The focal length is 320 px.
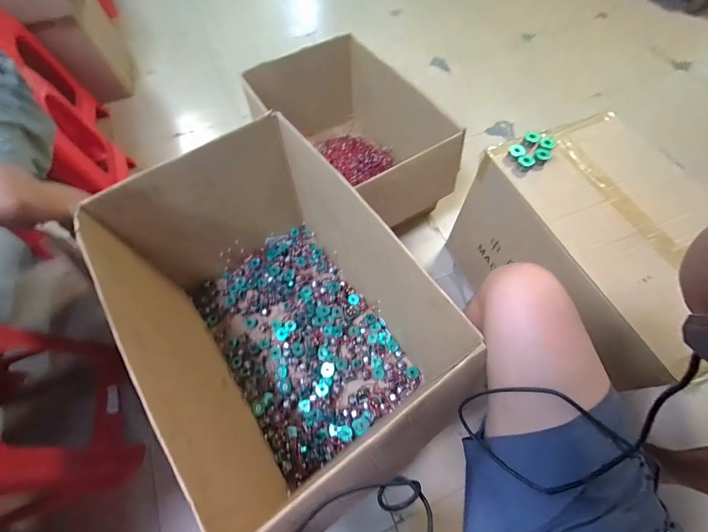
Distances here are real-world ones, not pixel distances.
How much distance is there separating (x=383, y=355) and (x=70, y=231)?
28.71 inches

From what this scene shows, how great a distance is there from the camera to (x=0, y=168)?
0.552 m

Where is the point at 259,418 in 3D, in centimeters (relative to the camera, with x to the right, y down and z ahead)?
(-23.9, 38.5, 80.1)

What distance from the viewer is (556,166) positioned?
0.695m

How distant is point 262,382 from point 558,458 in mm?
669

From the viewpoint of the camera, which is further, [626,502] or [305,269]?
[305,269]

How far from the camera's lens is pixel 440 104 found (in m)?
1.465

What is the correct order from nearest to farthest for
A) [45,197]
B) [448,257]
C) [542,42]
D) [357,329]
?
[45,197] → [357,329] → [448,257] → [542,42]

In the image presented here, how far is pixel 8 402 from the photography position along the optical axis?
84.6cm

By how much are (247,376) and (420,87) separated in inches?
54.88

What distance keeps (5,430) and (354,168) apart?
4.028 ft

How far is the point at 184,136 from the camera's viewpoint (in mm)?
1308

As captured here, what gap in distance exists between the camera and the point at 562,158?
0.695m

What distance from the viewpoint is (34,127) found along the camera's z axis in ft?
2.271

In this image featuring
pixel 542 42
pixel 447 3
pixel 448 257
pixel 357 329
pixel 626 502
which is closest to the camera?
pixel 626 502

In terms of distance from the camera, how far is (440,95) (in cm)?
145.6

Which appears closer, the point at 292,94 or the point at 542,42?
the point at 292,94

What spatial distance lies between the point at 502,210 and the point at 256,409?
77.3cm

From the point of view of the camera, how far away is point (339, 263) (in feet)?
3.199

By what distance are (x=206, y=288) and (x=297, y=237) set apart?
31.5 cm

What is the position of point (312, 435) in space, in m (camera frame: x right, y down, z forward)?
(-0.100, 0.409, 0.765)

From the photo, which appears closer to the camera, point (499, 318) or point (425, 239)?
point (499, 318)

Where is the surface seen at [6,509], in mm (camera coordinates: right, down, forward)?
(-830, 580, 756)
